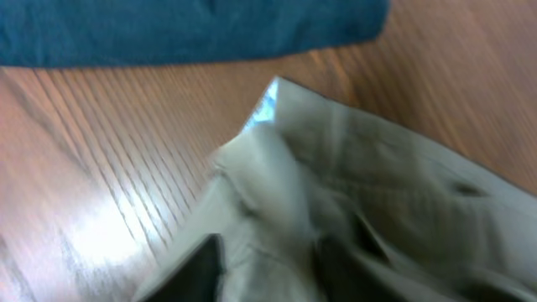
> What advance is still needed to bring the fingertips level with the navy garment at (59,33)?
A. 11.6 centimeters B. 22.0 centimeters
A
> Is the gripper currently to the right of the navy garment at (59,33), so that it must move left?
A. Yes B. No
A
